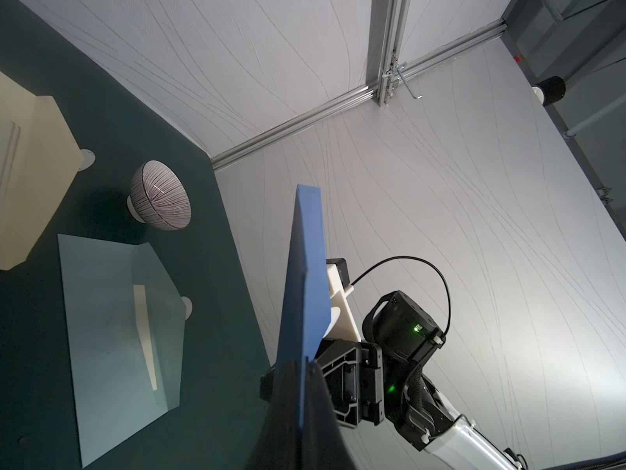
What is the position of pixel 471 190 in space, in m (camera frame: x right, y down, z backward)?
(0.429, -0.116, -0.733)

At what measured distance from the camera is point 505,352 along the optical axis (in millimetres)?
667

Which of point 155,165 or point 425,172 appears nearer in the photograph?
point 155,165

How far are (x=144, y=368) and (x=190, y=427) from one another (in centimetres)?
11.2

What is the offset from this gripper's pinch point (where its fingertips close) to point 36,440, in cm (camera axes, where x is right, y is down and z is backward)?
(-22.2, 11.0, -11.3)

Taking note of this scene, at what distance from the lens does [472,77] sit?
2.546ft

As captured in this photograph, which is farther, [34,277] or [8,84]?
[8,84]

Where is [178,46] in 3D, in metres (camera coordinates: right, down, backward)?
(-0.258, -0.337, -0.479)

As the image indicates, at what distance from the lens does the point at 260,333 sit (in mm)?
708

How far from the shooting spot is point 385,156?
2.571 ft

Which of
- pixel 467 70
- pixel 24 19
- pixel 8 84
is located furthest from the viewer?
pixel 467 70

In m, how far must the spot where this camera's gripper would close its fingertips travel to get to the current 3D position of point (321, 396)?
0.023

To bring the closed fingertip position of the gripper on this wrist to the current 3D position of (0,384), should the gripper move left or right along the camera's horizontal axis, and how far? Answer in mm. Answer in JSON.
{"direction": "left", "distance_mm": 243}

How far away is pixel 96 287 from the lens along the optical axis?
302 millimetres

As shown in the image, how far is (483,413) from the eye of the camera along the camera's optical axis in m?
0.657

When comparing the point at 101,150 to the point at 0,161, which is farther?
the point at 101,150

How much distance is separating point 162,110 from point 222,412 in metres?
0.611

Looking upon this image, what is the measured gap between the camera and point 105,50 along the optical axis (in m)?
0.433

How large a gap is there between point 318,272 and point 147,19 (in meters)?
0.554

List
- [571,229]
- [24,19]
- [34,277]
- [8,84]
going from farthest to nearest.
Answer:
1. [571,229]
2. [24,19]
3. [8,84]
4. [34,277]

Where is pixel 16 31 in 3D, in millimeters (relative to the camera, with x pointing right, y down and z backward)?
(-378, -243, -309)

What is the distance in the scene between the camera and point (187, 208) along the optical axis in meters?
0.464

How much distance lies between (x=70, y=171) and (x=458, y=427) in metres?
0.515

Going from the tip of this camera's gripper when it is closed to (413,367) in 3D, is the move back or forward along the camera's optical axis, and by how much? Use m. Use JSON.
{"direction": "forward", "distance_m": 0.209}

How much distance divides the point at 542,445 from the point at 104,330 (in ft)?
2.932

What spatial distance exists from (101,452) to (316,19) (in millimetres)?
714

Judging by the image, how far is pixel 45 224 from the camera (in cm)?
24.2
